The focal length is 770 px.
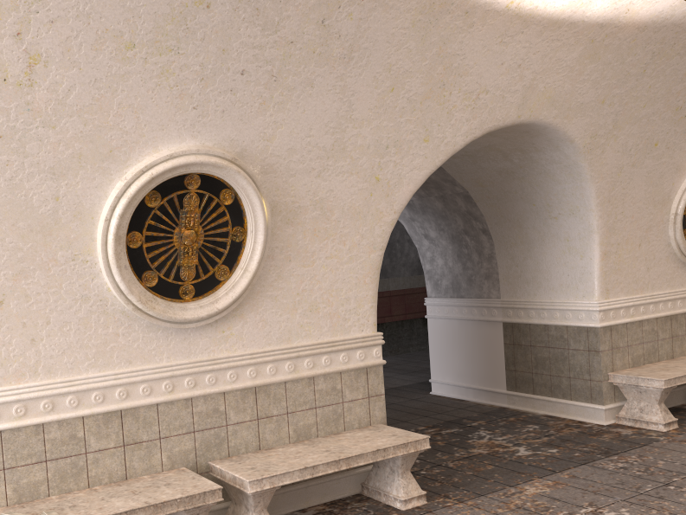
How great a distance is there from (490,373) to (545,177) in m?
2.54

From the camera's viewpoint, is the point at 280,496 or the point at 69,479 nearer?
the point at 69,479

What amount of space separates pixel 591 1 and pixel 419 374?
6.70 m

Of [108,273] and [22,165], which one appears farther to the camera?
[108,273]

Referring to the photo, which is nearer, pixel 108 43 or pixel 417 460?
pixel 108 43

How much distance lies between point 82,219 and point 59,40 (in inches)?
43.5

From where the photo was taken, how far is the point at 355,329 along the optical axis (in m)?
6.02

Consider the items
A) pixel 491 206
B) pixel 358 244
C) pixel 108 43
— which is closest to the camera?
pixel 108 43

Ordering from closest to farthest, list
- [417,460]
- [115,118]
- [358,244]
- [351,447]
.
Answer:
[115,118], [351,447], [358,244], [417,460]

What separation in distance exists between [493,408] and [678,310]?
2237 mm

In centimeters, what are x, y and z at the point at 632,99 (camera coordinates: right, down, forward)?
(255, -138, 695)

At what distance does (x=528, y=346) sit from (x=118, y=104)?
5.52 meters

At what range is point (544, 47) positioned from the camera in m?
5.92

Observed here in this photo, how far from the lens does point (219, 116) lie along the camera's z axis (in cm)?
487

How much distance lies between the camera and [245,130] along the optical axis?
5.03 m

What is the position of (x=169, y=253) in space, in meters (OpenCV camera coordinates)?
(-1.15, -0.03, 5.03)

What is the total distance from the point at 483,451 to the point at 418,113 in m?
3.16

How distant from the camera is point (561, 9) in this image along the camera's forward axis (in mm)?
5653

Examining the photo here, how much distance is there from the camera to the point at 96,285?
4.82m

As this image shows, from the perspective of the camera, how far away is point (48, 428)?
468 cm

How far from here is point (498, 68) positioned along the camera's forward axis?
586 centimetres

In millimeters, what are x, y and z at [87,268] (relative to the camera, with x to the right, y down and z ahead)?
(-1609, 71, 4766)

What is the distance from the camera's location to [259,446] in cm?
551
